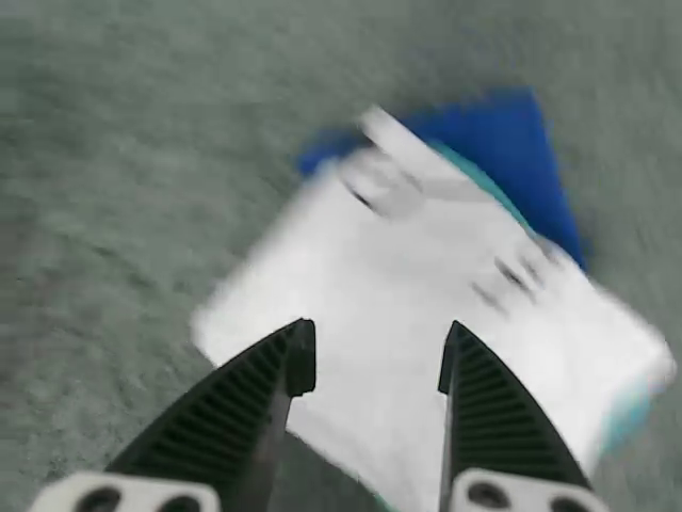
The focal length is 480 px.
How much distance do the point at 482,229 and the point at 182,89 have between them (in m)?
0.182

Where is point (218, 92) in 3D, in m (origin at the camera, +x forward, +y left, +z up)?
(0.270, 0.074, 0.092)

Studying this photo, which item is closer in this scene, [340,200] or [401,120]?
[340,200]

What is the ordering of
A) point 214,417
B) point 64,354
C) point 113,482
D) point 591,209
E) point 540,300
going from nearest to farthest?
point 113,482 → point 214,417 → point 540,300 → point 64,354 → point 591,209

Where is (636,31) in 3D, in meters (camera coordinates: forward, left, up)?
(0.301, -0.179, 0.141)

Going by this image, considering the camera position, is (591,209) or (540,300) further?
(591,209)

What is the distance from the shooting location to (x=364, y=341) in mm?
202

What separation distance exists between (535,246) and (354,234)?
7.7cm

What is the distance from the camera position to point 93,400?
0.256 m

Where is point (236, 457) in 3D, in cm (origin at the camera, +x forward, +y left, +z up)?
(8.4, 2.0, -3.5)

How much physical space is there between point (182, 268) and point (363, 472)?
14.2cm

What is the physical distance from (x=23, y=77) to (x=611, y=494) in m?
0.409

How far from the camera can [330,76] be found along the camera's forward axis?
27.7cm

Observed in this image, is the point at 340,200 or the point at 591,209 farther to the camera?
the point at 591,209

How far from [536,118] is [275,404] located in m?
0.234

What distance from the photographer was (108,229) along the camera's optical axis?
0.261 metres

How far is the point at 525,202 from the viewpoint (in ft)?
0.869

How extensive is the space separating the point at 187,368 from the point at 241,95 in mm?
154

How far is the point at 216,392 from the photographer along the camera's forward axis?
0.330ft

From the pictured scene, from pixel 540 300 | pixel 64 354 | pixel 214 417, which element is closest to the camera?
pixel 214 417

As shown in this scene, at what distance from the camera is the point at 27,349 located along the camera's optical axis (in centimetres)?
25.3

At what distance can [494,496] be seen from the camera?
2.90 inches

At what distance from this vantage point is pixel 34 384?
0.253 m
